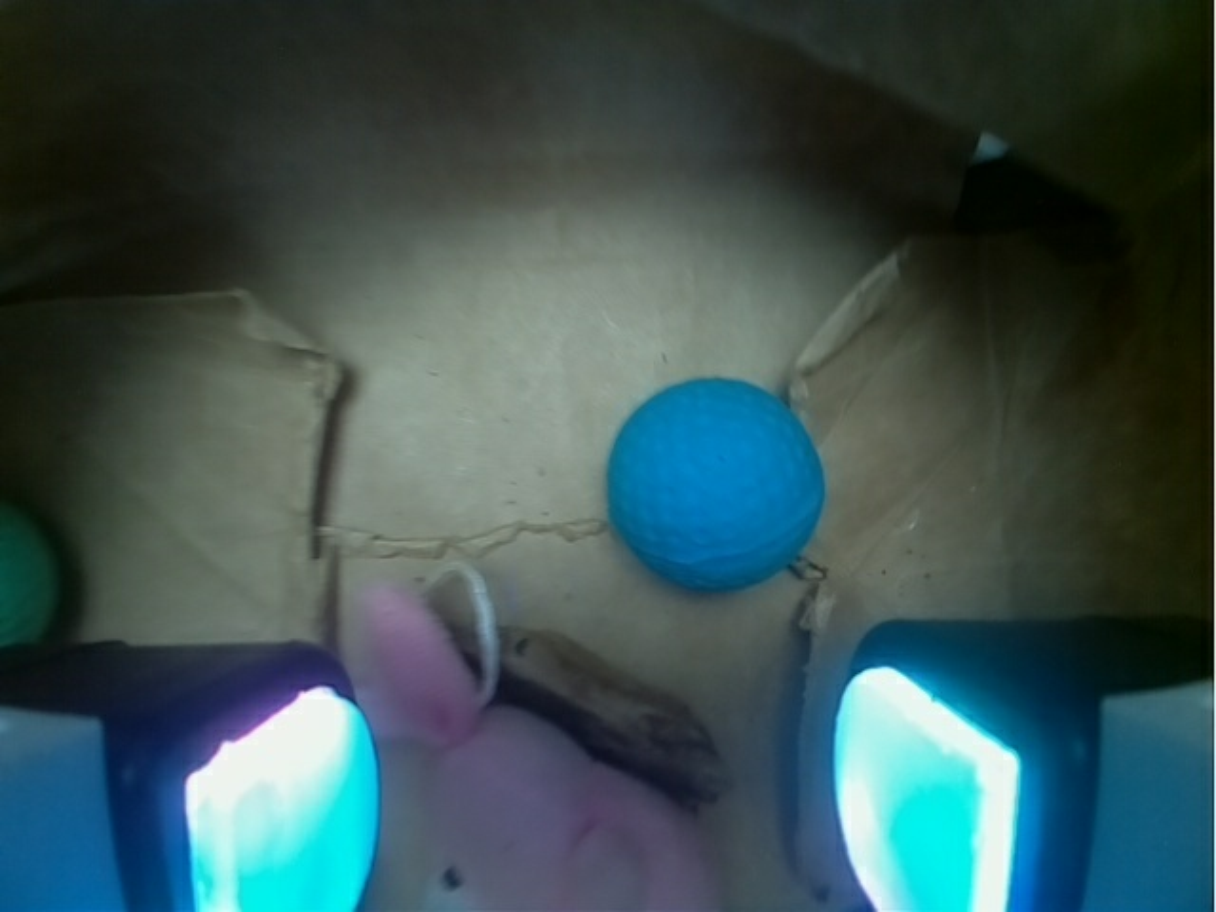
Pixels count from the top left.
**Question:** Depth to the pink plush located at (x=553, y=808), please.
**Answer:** approx. 0.105 m

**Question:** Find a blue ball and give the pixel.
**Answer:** (x=717, y=481)

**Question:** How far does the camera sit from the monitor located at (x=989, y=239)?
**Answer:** monitor not found

